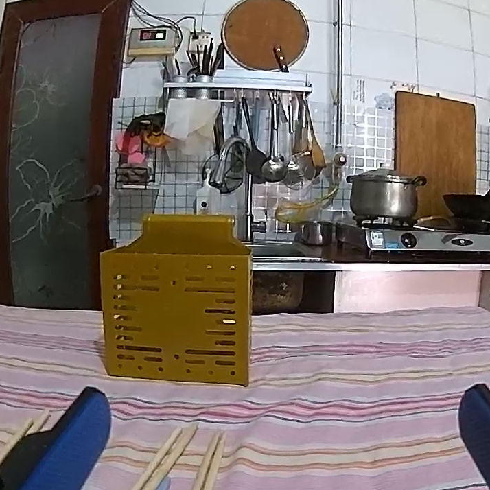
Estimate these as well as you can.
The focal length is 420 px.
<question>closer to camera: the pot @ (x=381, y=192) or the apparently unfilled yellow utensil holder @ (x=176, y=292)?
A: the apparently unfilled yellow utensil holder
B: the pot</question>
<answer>A: the apparently unfilled yellow utensil holder</answer>
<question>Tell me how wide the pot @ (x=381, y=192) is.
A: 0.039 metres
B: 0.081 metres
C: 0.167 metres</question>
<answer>C: 0.167 metres</answer>
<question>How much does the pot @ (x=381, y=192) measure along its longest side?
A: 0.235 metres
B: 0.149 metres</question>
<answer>A: 0.235 metres</answer>
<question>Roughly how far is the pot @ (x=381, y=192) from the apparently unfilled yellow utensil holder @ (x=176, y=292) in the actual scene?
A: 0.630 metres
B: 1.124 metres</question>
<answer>B: 1.124 metres</answer>
